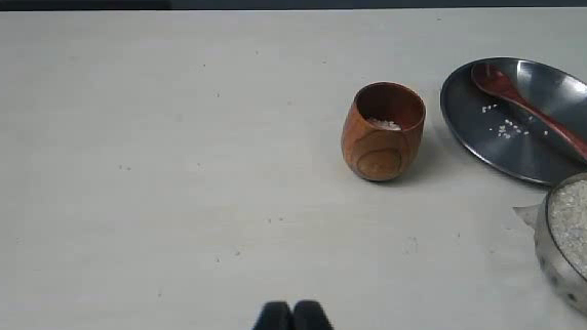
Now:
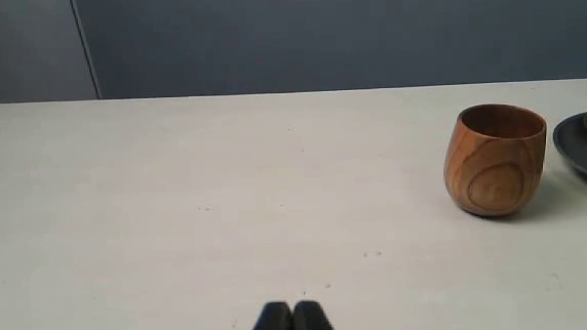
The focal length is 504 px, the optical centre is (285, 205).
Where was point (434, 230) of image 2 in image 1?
[328, 194]
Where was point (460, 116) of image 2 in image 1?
[356, 97]
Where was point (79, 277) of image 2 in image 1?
[16, 248]
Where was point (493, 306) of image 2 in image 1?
[363, 271]
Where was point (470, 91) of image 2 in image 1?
[380, 20]
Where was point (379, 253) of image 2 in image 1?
[281, 219]
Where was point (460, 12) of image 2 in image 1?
out of view
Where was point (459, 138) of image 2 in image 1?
[353, 121]
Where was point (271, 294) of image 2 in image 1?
[190, 264]
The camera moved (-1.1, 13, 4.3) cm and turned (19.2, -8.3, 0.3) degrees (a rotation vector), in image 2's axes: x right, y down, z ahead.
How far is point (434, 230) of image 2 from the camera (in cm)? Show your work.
In image 1: (328, 194)
Lens distortion: small
Corrected for the turn = (328, 194) rotated by (-19.2, 8.3, -0.3) degrees = (408, 370)
Shift in y = 370 - 230 = 140 px
Pixels from centre = 370 - 205 = 165 px
Depth = (focal length · move down - pixels from centre · move ahead) / shift = (504 · 13 - 165 · 4.3) / 140 = (6552 - 709.5) / 140 = 5842.5 / 140 = 41.7 cm
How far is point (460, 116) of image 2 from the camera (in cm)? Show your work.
In image 1: (356, 97)
Lens distortion: small
Corrected for the turn = (356, 97) rotated by (-19.2, 8.3, -0.3) degrees = (431, 267)
Shift in y = 267 - 116 = 151 px
Pixels from centre = 267 - 205 = 62 px
Depth = (focal length · move down - pixels from centre · move ahead) / shift = (504 · 13 - 62 · 4.3) / 151 = (6552 - 266.6) / 151 = 6285.4 / 151 = 41.6 cm
